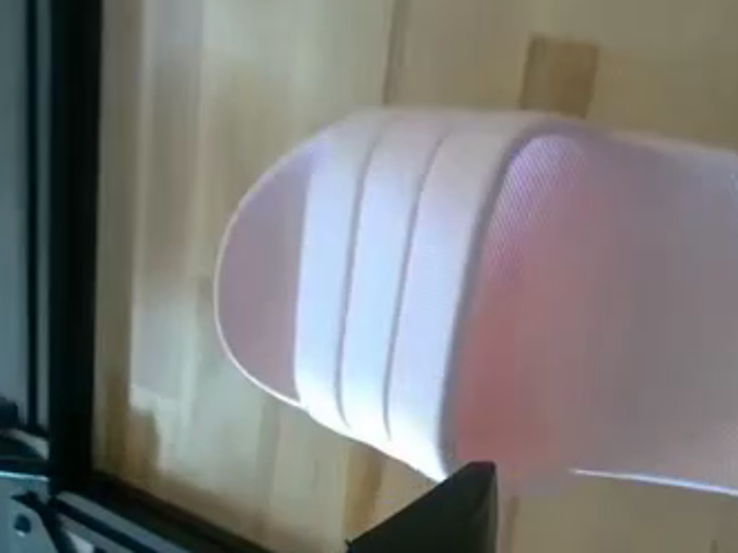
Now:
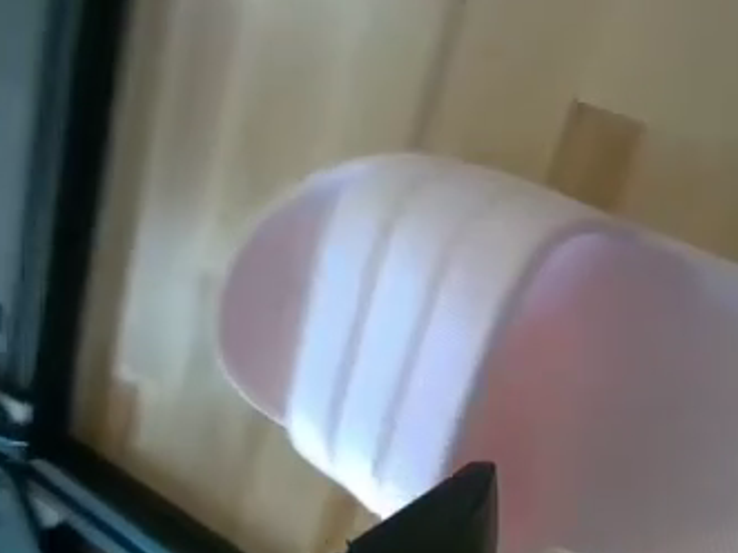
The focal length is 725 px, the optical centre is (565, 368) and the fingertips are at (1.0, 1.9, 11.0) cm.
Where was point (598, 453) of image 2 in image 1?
[600, 363]
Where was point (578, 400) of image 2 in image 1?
[572, 313]
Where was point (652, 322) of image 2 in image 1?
[632, 222]
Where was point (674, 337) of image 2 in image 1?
[657, 234]
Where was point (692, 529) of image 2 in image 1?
[705, 423]
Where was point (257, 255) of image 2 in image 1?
[247, 233]
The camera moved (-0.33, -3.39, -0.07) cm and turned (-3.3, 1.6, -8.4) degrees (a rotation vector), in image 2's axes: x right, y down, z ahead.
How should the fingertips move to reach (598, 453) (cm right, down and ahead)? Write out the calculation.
In image 1: (600, 363)
Lens distortion: small
With the camera's turn undone = (600, 363) rotated by (3.3, -1.6, 8.4) degrees = (583, 325)
Parallax in y = 325 - 453 = -128 px
Pixels from centre = 325 - 368 = -43 px
Depth = (focal length * move down - pixels from centre * move ahead) / parallax = (725 * (-3.39) - (-43) * (-0.07)) / (-128) = (-2457.75 - 3.01) / (-128) = -2460.76 / (-128) = 19.2 cm
Right of the camera = (x - centre x) * depth / focal length = (598 - 565) * 19.2 / 725 = 0.9 cm
Down from the camera = (y - centre y) * depth / focal length = (453 - 368) * 19.2 / 725 = 2.3 cm
Offset = (right, down, depth) - fingertips = (0.9, 2.3, 19.2) - (1.0, 1.9, 11.0) = (-0.1, 0.4, 8.2) cm
Between the fingers? no
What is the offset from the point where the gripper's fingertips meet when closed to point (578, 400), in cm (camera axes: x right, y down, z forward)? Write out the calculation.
In image 1: (572, 313)
Lens distortion: small
With the camera's turn undone = (572, 313) rotated by (3.3, -1.6, 8.4) degrees = (563, 271)
Parallax in y = 271 - 400 = -129 px
Pixels from centre = 271 - 368 = -97 px
Depth = (focal length * move down - pixels from centre * move ahead) / parallax = (725 * (-3.39) - (-97) * (-0.07)) / (-129) = (-2457.75 - 6.79) / (-129) = -2464.54 / (-129) = 19.1 cm
Right of the camera = (x - centre x) * depth / focal length = (578 - 565) * 19.1 / 725 = 0.3 cm
Down from the camera = (y - centre y) * depth / focal length = (400 - 368) * 19.1 / 725 = 0.8 cm
Offset = (right, down, depth) - fingertips = (0.3, 0.8, 19.1) - (1.0, 1.9, 11.0) = (-0.7, -1.1, 8.1) cm
Between the fingers? no
